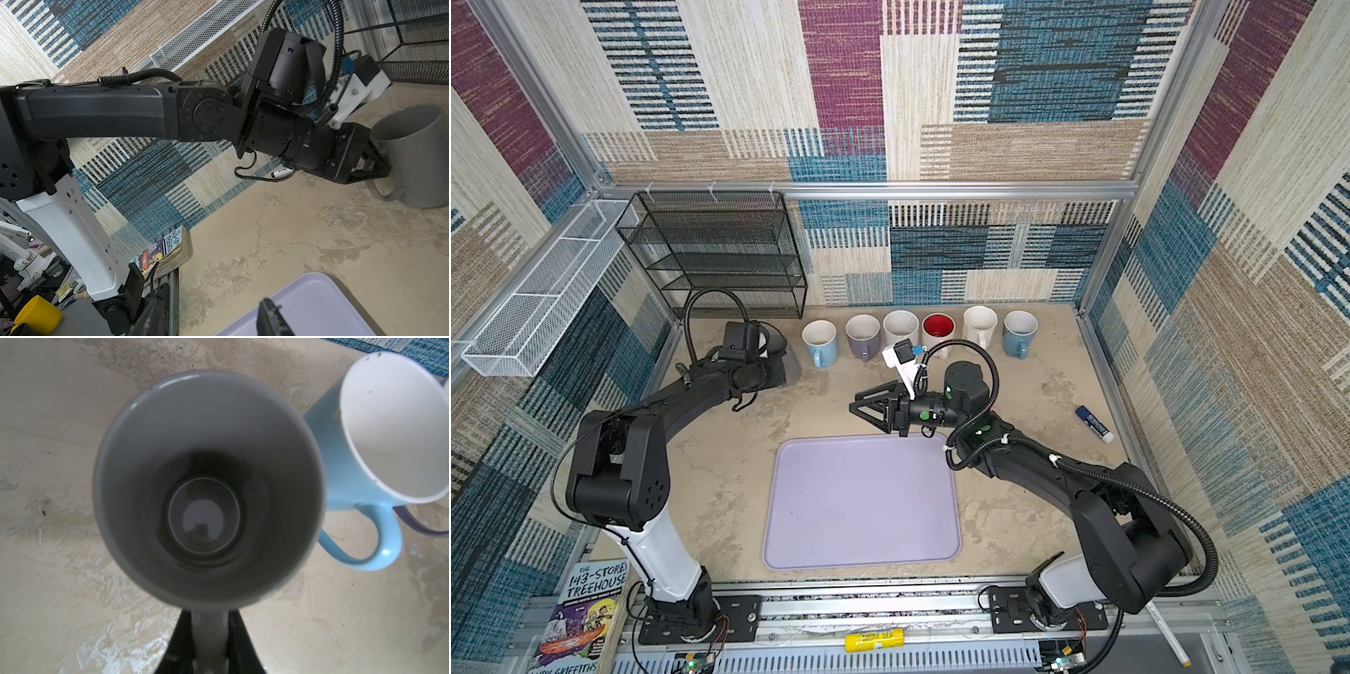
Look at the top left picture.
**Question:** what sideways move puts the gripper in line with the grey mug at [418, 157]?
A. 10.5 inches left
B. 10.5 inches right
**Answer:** B. 10.5 inches right

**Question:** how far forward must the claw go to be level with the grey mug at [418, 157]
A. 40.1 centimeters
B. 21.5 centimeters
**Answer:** B. 21.5 centimeters

